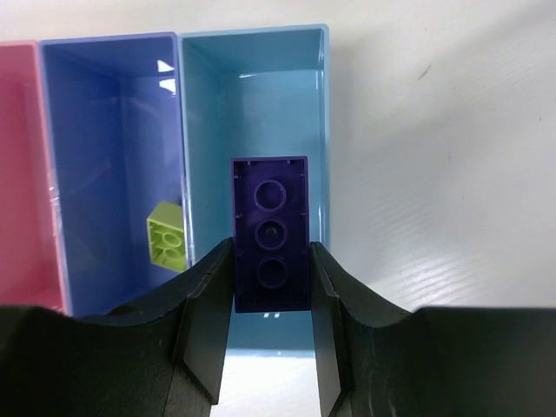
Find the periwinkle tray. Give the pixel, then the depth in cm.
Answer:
(113, 130), 23.2 cm

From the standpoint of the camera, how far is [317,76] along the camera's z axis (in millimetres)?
229

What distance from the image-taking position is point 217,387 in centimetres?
10.9

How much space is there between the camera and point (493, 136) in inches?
8.92

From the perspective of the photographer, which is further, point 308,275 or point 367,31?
point 367,31

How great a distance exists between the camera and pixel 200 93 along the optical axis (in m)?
0.19

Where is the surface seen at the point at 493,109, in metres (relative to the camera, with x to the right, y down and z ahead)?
(0.138, -0.065, 0.224)

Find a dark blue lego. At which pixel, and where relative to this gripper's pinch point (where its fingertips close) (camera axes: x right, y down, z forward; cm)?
(269,217), offset (-0.1, -1.4, -1.0)

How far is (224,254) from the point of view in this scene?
0.12m

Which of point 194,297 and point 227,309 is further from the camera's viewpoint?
point 227,309

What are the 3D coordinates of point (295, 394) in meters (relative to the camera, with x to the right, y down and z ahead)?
(0.008, 0.146, 0.262)

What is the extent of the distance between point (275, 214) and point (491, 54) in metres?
0.19

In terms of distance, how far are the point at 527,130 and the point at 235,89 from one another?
0.650ft

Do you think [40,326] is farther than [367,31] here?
No

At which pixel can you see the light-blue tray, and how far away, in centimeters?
(252, 95), 23.4 centimeters

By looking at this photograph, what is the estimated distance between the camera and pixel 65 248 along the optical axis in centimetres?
18.8

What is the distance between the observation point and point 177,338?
70 millimetres

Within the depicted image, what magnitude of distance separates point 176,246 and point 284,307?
11.7 centimetres

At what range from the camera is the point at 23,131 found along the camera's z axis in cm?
24.6

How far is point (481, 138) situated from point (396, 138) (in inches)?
2.22
